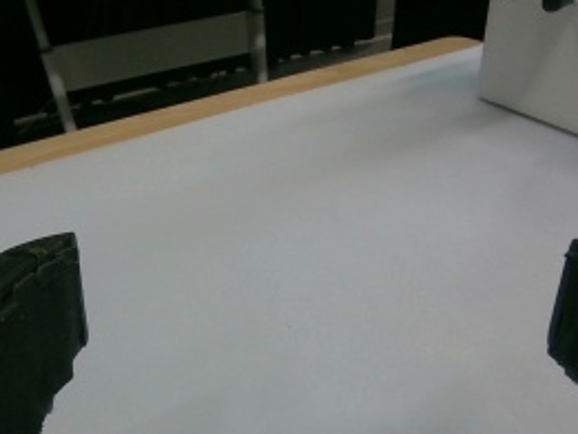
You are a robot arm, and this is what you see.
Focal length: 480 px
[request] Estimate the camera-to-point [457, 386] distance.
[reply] 20.5 centimeters
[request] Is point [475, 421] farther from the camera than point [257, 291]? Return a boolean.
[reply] false
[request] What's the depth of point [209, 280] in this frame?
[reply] 26.4 centimeters
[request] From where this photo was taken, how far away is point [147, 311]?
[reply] 24.5 centimeters
